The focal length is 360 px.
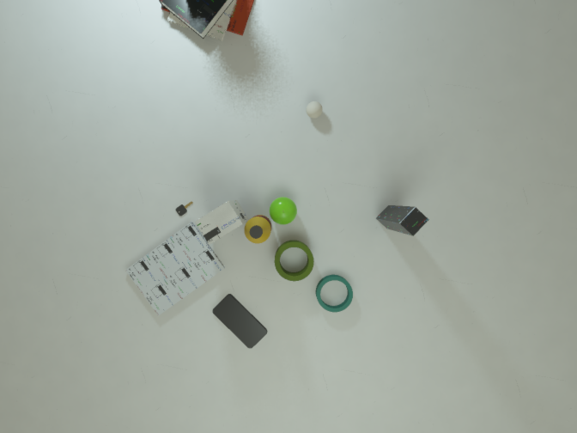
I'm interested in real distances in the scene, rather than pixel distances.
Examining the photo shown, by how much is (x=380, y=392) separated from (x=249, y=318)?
41.5 cm

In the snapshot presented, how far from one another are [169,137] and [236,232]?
322 mm

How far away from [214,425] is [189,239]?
539 millimetres

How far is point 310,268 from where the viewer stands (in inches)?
37.44

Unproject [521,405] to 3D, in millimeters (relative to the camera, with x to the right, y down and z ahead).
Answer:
(626, 512, 1031)

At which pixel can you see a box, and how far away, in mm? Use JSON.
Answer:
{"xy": [221, 221], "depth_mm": 814}

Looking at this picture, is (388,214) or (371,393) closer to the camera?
(388,214)

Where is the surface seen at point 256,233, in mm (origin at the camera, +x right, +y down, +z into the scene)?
(-75, 39, 823)

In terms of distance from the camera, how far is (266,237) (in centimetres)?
86.8

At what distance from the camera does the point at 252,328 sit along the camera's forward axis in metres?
0.99

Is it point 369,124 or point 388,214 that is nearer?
point 388,214

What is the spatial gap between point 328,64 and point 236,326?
75.1 centimetres

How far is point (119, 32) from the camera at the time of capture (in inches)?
37.60

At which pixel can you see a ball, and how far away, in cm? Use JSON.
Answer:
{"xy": [314, 109], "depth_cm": 93.7}

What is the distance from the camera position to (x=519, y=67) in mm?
987

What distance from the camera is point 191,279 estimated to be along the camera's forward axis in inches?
38.47

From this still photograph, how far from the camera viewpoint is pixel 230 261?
0.99 m

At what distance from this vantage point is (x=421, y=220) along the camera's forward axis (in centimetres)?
80.3
